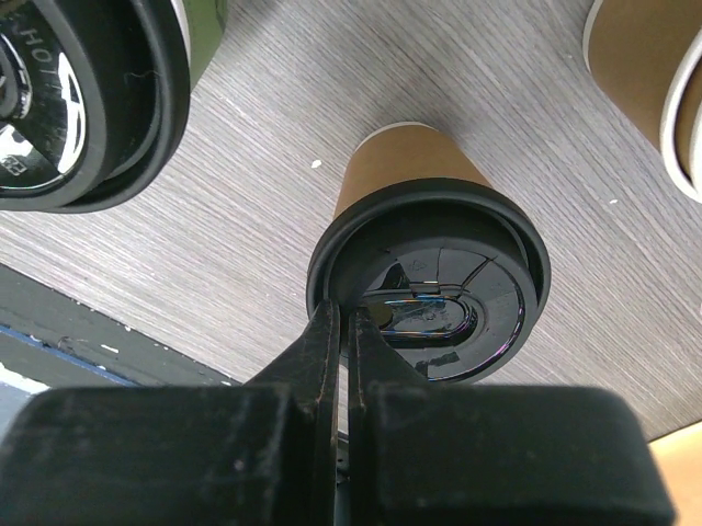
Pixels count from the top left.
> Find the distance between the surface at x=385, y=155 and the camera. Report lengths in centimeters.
Approx. 17.6 centimeters.
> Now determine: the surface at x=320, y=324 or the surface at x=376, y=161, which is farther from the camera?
The surface at x=376, y=161.
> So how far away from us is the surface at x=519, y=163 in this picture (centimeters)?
Approx. 23.4 centimeters.
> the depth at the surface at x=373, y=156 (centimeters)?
Approx. 18.3 centimeters.
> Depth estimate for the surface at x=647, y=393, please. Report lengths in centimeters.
Approx. 36.8 centimeters.
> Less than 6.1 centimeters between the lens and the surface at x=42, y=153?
No.
